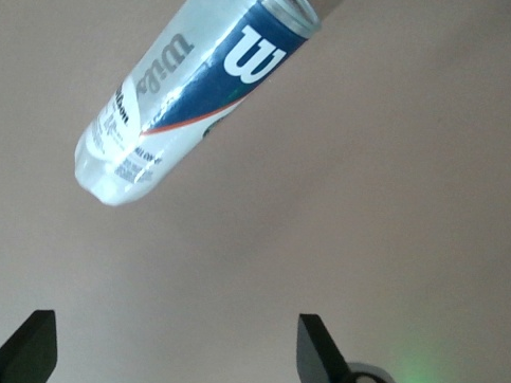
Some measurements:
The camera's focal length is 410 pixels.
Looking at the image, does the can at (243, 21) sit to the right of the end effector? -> Yes.
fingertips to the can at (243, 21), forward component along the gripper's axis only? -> In the pointing direction, the distance still to close between the jaws and the can at (243, 21) is 8.2 centimeters.
